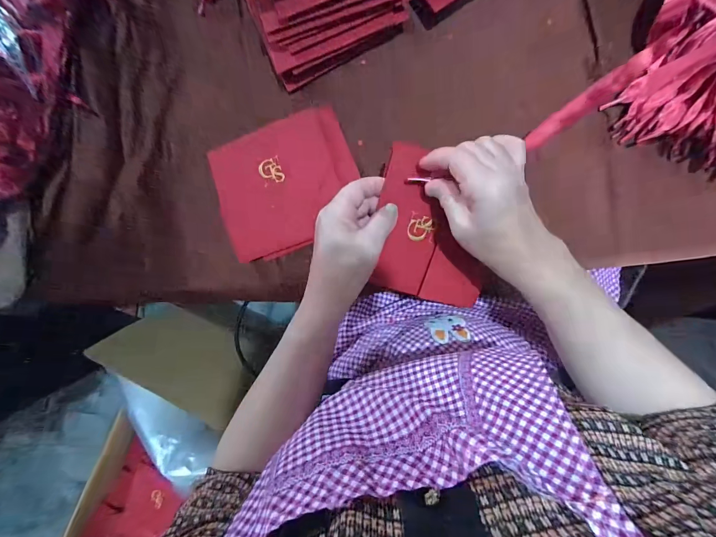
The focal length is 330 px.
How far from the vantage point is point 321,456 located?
0.202 m

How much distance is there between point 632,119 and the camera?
330mm

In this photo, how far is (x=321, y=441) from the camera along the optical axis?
0.215 meters

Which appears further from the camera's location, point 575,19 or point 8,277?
point 8,277

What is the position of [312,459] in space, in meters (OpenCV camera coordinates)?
(-0.028, 0.116, 0.203)

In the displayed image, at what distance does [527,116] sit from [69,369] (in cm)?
130.5

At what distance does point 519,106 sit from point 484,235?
18.8 centimetres

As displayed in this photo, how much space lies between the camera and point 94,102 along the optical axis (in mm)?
424

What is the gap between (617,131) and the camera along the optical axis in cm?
33.8

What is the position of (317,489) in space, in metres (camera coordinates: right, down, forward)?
(-0.022, 0.120, 0.181)

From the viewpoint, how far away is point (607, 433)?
7.70 inches

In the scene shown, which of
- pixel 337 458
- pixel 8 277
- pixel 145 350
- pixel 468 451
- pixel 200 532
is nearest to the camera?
pixel 468 451

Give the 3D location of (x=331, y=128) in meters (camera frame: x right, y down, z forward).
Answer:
(-0.030, -0.157, 0.375)

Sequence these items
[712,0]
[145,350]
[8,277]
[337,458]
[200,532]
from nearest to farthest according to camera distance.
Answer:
[337,458], [200,532], [712,0], [8,277], [145,350]

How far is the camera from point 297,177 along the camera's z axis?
379 mm

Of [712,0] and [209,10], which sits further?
[209,10]

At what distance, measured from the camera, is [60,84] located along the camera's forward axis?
40.1 centimetres

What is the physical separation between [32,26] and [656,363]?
720 mm

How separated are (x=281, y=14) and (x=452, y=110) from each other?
207 millimetres

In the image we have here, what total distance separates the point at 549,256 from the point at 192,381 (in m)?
0.804

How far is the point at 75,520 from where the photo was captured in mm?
698

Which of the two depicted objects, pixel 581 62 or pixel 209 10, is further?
pixel 209 10

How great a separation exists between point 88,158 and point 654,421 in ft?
2.194
